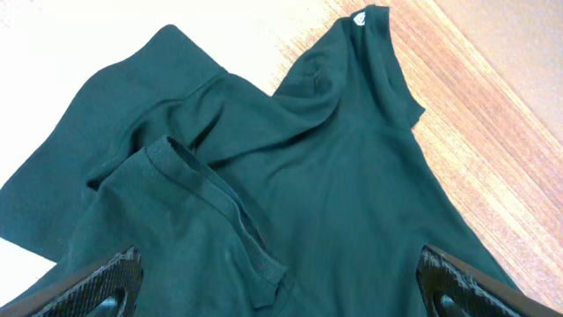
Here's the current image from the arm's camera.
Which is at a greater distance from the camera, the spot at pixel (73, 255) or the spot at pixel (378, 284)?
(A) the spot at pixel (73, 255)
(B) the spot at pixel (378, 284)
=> B
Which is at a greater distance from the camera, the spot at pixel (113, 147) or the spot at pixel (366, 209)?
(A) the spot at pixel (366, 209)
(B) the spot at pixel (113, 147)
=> A
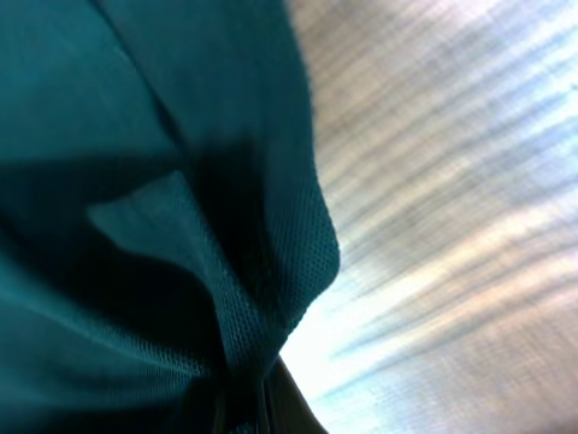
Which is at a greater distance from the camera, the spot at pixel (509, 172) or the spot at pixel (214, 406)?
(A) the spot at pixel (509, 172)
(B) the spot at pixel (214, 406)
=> A
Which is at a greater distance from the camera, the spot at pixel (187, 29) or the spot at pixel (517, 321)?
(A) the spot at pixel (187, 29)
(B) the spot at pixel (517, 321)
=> B
